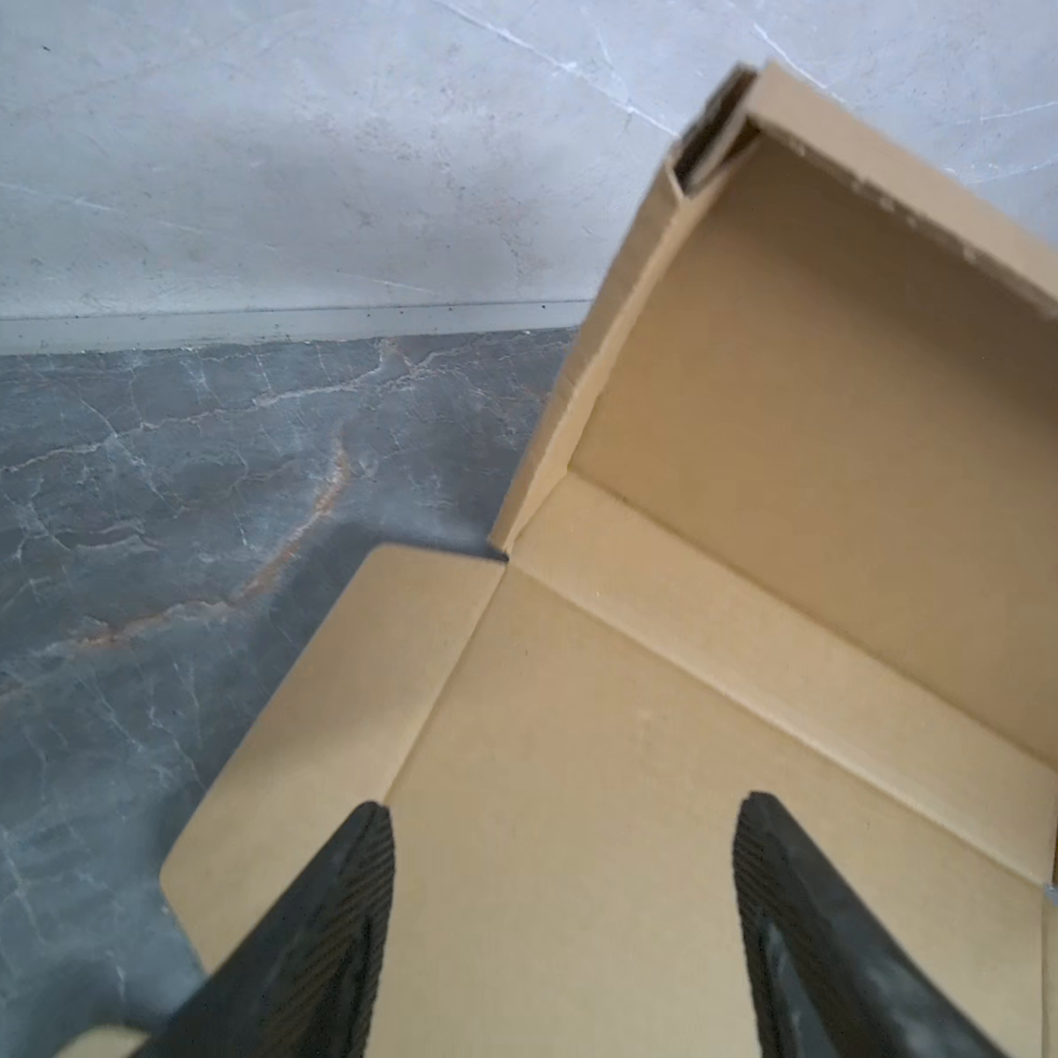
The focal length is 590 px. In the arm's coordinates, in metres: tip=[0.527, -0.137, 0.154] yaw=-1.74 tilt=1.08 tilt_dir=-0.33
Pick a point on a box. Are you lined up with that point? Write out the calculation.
Box: at (934, 553)
Where the gripper would land if it went straight down: (450, 888)
Offset right in the image ≈ 0.146 m
Offset up in the image ≈ 0.091 m
Image right, in the arm's axes = (cos(yaw), sin(yaw)) = (cos(-1.74), sin(-1.74)) = (-0.168, -0.986)
Image up, in the arm's axes = (-sin(yaw), cos(yaw)) = (0.986, -0.168)
Move = offset right × image right + offset up × image up = 0.146 × (-0.168, -0.986) + 0.091 × (0.986, -0.168) = (0.065, -0.159) m
Goal = tip + move = (0.527, -0.137) + (0.065, -0.159) = (0.592, -0.296) m
Distance to move = √(0.065² + (-0.159)²) = 0.172 m
Lined up (within 0.02 m)? 0.172 ≥ 0.02, so no
